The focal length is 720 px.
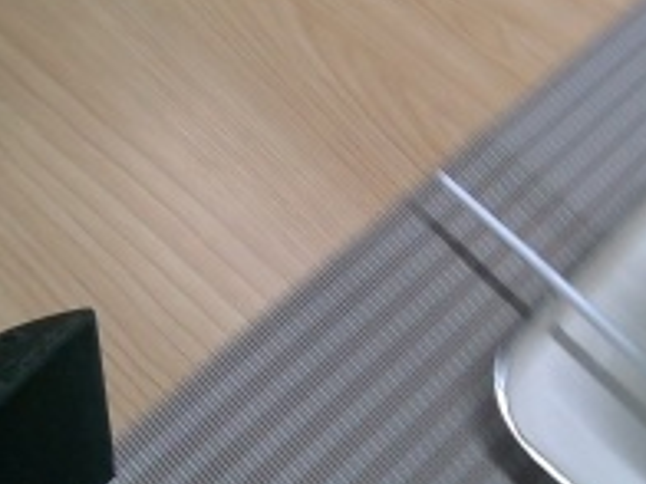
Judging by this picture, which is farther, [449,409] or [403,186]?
[403,186]

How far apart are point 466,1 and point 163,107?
15.0 cm

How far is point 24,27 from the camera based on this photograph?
33.5 cm

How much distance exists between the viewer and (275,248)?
281 mm

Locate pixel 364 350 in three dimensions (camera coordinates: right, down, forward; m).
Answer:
(0.015, 0.040, 0.260)

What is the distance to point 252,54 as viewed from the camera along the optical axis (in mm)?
328

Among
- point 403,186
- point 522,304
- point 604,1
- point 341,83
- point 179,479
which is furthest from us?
point 604,1

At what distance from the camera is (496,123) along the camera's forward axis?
309mm

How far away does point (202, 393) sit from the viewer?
25.3 centimetres

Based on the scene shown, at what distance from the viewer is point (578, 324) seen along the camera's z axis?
26.2cm

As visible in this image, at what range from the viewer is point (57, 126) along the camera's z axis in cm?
30.9

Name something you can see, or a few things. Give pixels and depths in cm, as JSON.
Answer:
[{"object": "striped mat", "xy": [370, 446], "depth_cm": 24.4}]

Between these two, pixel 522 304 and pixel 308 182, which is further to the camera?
pixel 308 182

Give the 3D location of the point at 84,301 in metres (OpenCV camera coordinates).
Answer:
(-0.088, 0.022, 0.271)

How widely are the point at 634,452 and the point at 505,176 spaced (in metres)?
0.12

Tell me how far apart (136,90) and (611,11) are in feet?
0.73

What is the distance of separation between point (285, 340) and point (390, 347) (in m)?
0.04

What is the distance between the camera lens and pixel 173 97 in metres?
0.32
